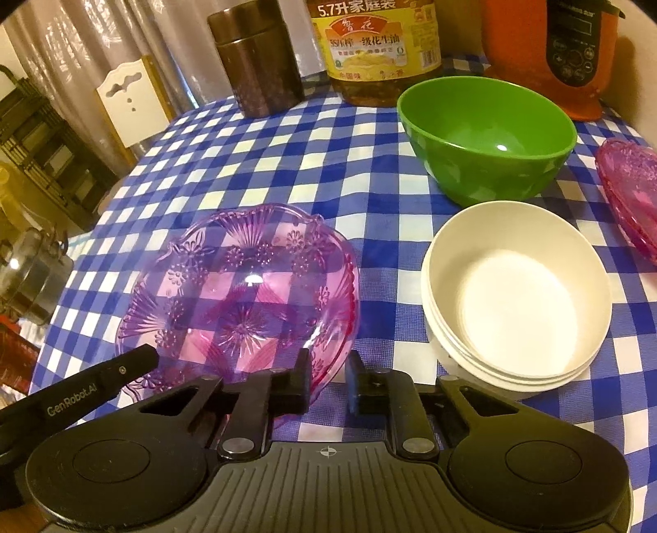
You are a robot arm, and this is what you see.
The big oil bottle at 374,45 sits 28.1 centimeters from the camera.
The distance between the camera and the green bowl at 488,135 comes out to 24.8 centimeters.
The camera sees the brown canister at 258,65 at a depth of 36.2 centimeters.
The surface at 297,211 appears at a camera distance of 26.4 centimeters.
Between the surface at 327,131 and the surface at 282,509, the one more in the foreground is the surface at 282,509.
